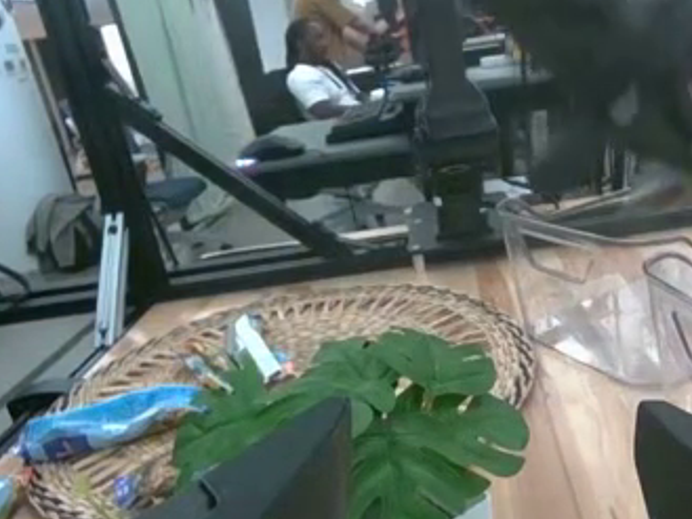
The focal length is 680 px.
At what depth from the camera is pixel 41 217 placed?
411.8 centimetres

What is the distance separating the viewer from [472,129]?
699 millimetres

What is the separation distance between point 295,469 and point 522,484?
320mm

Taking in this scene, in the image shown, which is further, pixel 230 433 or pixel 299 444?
pixel 230 433

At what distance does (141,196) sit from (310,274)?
0.669 ft

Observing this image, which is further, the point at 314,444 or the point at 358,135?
the point at 358,135

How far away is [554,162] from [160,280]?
0.522 metres

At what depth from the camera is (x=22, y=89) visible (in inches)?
159.86

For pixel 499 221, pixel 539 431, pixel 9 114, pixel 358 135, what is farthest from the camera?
pixel 9 114

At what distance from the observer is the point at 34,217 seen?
4114mm

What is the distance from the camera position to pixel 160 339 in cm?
68.1

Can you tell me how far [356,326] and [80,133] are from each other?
0.384 meters

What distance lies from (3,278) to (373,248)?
0.494 metres

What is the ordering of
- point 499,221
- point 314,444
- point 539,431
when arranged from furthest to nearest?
point 499,221
point 539,431
point 314,444

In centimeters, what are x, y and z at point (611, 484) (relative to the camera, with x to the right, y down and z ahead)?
(14.2, 12.1, 34.5)

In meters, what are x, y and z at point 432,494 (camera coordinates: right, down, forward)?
(0.027, 0.074, 0.208)

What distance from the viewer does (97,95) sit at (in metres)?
0.763

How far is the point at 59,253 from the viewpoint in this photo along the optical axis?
4.118m

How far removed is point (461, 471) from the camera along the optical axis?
0.711 ft

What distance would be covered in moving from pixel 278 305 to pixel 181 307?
0.477 feet

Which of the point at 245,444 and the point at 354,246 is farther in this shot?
the point at 354,246

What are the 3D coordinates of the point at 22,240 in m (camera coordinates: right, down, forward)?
(-1.777, -0.095, 4.048)

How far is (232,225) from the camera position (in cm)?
92.8
